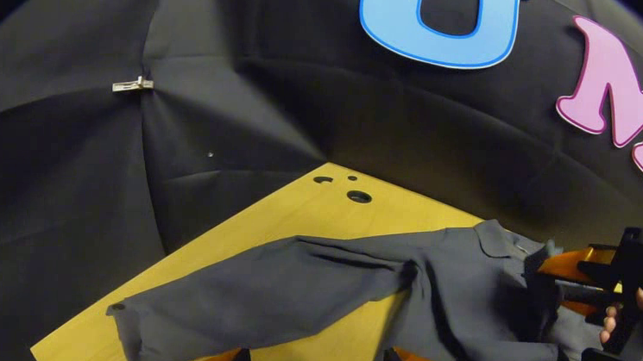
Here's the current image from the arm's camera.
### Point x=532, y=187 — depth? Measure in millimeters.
468 mm

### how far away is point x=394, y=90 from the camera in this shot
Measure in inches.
20.4 in

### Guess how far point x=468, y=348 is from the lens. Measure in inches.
8.7 in

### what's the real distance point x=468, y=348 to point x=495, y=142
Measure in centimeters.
43.0 cm

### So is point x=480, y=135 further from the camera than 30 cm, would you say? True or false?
True

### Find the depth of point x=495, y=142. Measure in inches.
18.5 in

